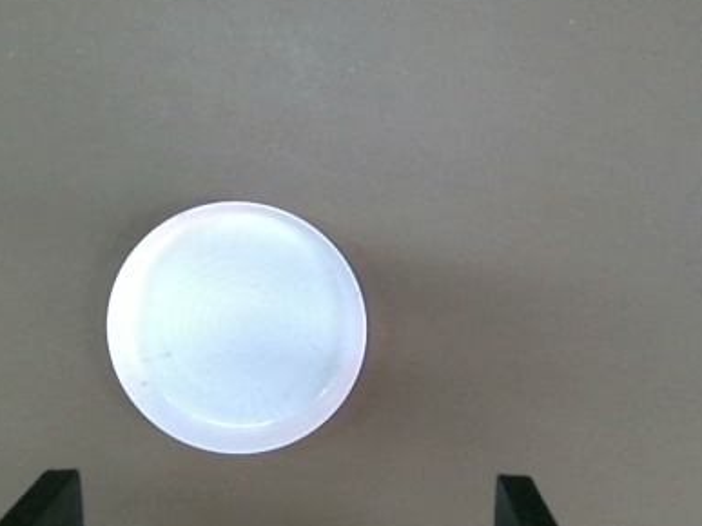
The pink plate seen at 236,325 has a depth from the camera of 51.5 cm.
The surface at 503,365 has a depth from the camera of 53.2 cm.
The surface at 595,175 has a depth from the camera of 51.2 cm.
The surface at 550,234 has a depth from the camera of 51.8 cm.
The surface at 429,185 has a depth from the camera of 50.9 cm.
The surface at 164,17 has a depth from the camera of 48.5 cm.
